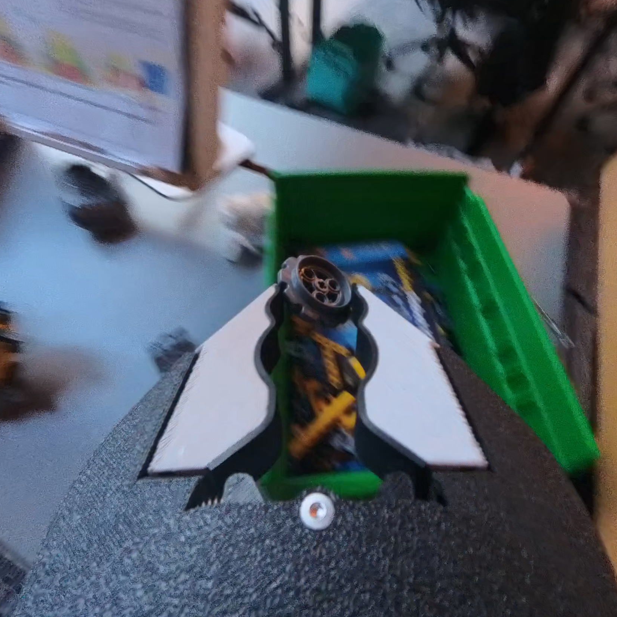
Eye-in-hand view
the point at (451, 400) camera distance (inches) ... 3.0
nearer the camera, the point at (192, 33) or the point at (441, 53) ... point at (192, 33)
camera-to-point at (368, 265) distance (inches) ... 13.7
